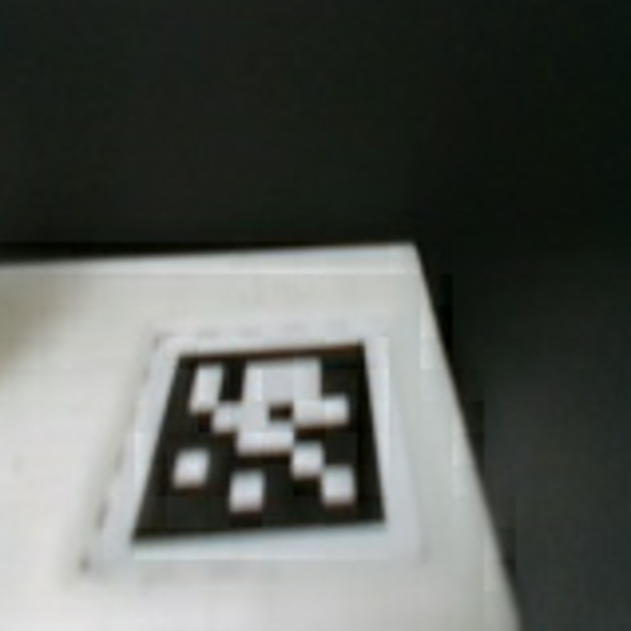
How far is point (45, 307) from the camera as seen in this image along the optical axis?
0.079 metres

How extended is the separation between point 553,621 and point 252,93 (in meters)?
0.065

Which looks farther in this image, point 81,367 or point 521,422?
point 521,422

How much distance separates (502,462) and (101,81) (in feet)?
0.209

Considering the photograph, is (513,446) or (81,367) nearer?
(81,367)

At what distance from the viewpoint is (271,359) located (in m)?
0.072

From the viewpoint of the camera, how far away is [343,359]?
0.071 meters

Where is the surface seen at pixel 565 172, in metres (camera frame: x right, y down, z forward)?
(0.034, -0.011, 0.084)

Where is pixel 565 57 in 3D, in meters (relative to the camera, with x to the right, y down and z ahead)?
(0.033, -0.019, 0.081)

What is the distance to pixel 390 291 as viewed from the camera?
0.260 feet

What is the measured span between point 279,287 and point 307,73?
1.6cm

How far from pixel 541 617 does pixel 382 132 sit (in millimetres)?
50

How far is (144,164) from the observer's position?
0.275 feet

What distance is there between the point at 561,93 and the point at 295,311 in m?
0.039

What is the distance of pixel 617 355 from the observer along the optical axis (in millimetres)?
90

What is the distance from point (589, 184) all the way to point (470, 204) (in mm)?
16

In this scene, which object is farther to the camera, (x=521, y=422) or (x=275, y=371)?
(x=521, y=422)

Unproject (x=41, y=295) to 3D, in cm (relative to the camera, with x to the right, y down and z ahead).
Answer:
(-3.5, -0.1, 8.1)

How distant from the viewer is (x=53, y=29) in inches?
3.16

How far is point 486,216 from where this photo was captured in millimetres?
86

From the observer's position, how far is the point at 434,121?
0.272 feet
